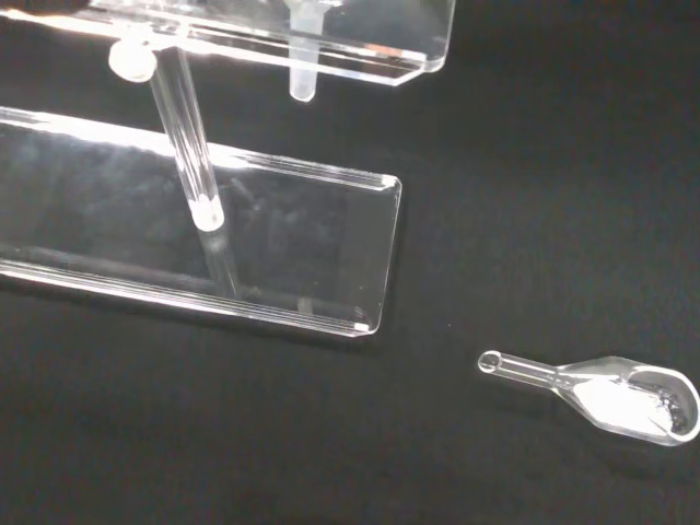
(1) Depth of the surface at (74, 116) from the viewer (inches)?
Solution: The z-distance from the camera to the surface at (74, 116) is 15.3 inches.
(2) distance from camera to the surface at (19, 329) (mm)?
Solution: From where the picture was taken, the surface at (19, 329) is about 331 millimeters away.
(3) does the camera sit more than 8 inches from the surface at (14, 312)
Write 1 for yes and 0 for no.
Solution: 1
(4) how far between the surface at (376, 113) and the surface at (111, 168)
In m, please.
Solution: The surface at (376, 113) and the surface at (111, 168) sit about 0.156 meters from each other.
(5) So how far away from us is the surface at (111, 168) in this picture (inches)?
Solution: Along the camera's viewing axis, the surface at (111, 168) is 14.7 inches out.
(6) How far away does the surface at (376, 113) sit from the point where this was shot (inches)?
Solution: From the lens, the surface at (376, 113) is about 15.9 inches away.
